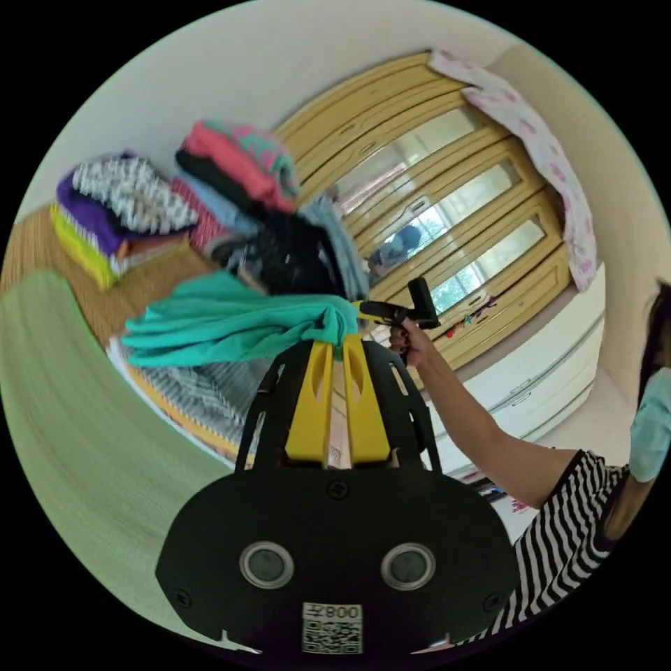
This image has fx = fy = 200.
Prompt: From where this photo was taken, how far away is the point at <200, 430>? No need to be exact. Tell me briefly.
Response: 0.26 m from the camera.

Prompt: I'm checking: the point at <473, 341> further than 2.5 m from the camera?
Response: No.

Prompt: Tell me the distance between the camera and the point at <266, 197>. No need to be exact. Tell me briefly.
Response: Estimated at 0.53 m.

